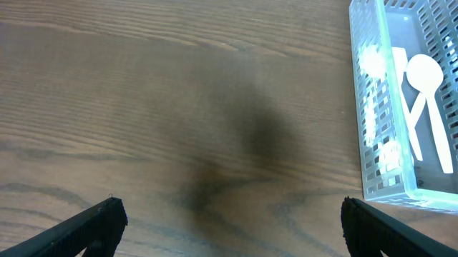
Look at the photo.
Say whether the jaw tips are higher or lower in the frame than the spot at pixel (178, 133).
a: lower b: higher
a: lower
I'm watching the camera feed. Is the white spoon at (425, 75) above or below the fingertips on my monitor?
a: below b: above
b: above
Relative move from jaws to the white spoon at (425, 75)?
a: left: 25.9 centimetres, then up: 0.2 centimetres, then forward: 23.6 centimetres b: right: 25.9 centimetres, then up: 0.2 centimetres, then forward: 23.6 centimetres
b: right: 25.9 centimetres, then up: 0.2 centimetres, then forward: 23.6 centimetres
